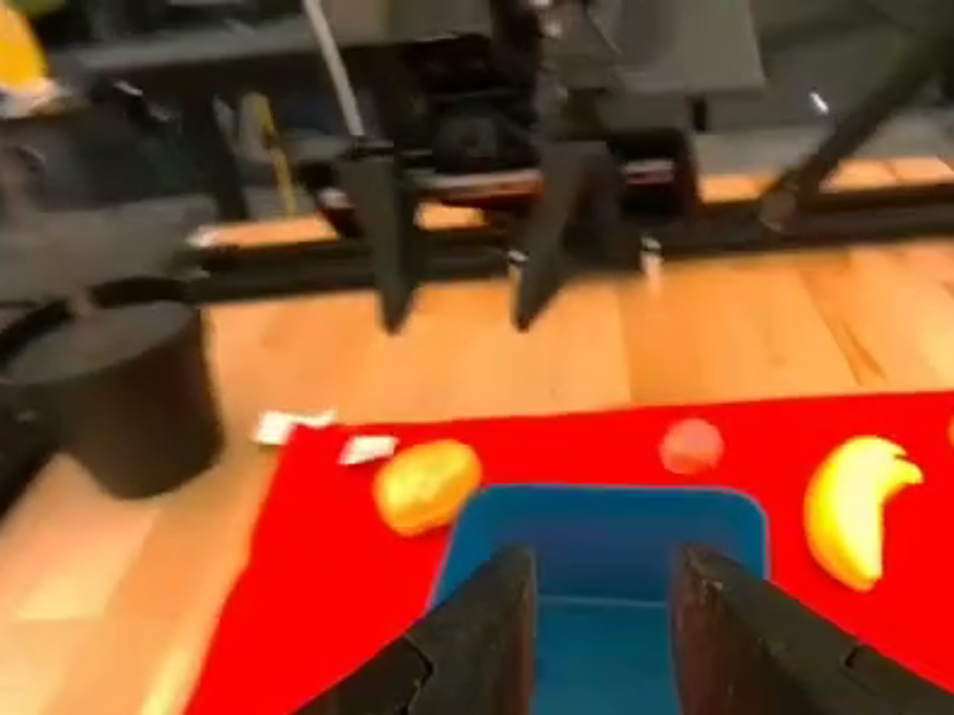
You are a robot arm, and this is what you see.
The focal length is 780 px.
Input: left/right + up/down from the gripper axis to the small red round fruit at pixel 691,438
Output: right 2.9 inches, down 3.5 inches
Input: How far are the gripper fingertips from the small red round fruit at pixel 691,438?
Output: 12.9 inches
